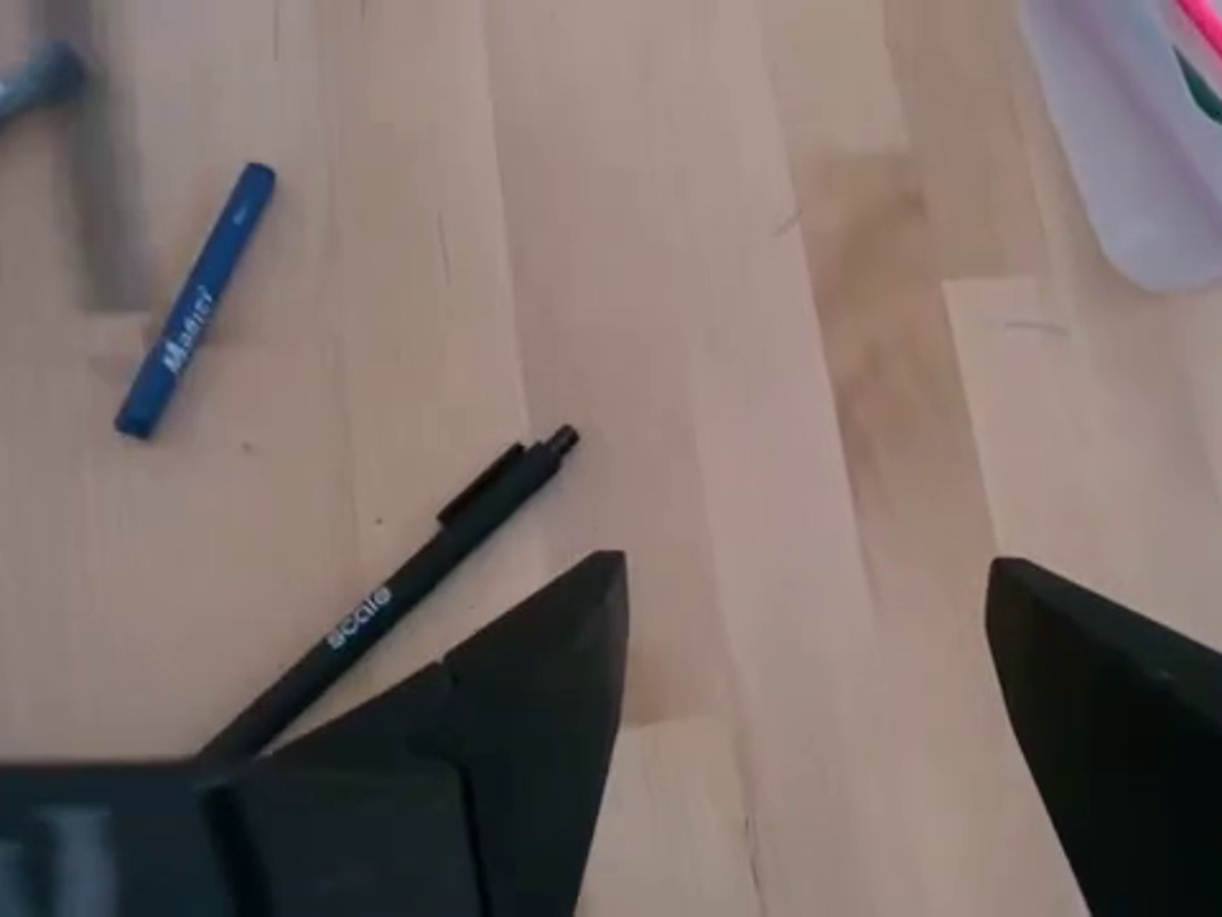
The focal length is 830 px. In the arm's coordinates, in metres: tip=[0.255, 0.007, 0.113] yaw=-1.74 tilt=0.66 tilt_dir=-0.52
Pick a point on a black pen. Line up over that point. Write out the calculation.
Black pen: at (403, 599)
Spot straight below the gripper: (640, 631)
Gap right in the picture ≈ -0.061 m
Gap up in the picture ≈ 0.007 m
Picture right, in the arm's axes = (cos(yaw), sin(yaw)) = (cos(-1.74), sin(-1.74)) = (-0.168, -0.986)
Picture up, in the arm's axes = (-sin(yaw), cos(yaw)) = (0.986, -0.168)
Move = gap right · picture right + gap up · picture up = -0.061 · (-0.168, -0.986) + 0.007 · (0.986, -0.168) = (0.017, 0.059) m
New position = tip + move = (0.255, 0.007) + (0.017, 0.059) = (0.272, 0.066) m
Length of the move = √(0.017² + 0.059²) = 0.061 m
Lined up before moving (within 0.02 m)? 0.061 ≥ 0.02, so no
